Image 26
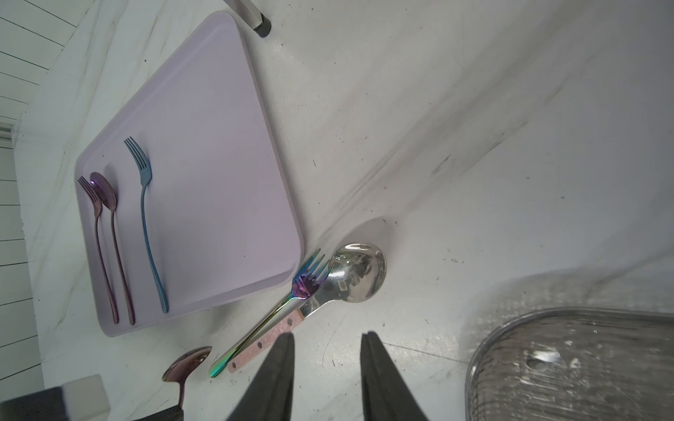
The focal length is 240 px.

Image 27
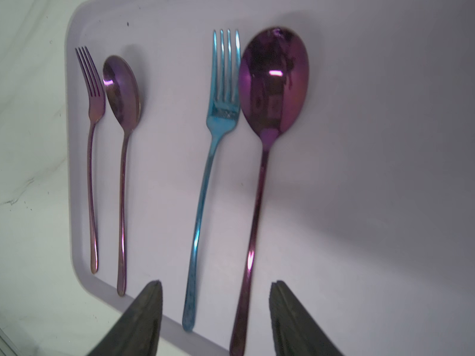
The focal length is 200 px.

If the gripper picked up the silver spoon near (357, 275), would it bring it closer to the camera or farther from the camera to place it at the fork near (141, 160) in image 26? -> farther
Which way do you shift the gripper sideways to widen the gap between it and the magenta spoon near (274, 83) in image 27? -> left
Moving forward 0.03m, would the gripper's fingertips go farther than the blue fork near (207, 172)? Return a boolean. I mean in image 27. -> false
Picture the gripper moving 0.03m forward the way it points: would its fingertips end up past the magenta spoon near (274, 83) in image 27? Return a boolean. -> false
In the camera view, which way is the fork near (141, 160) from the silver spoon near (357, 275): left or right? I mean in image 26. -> left
